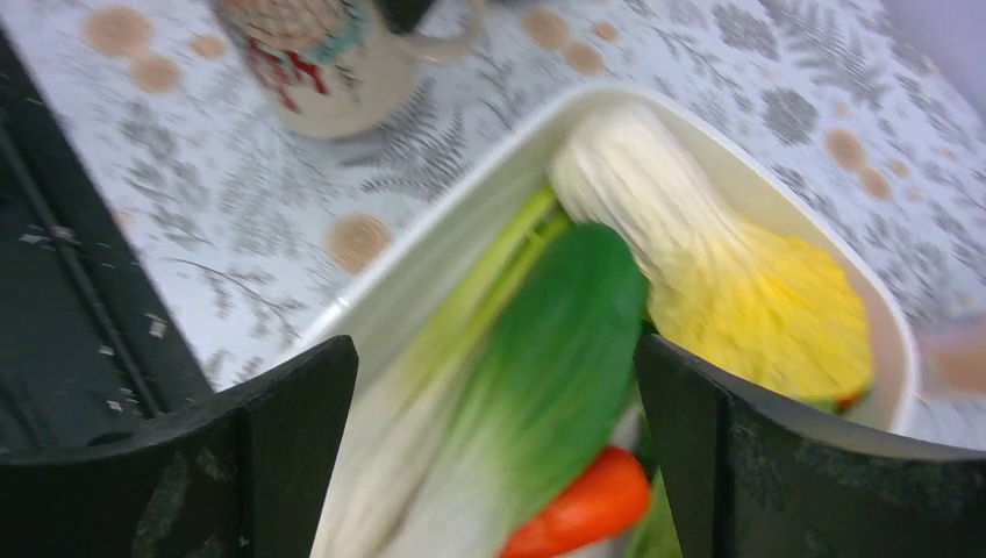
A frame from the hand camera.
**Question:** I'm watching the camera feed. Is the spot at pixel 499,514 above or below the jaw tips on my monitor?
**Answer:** below

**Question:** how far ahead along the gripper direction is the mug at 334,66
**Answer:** 0.160 m

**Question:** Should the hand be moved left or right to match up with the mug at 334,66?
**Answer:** left

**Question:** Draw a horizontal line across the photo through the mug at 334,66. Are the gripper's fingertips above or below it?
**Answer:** below

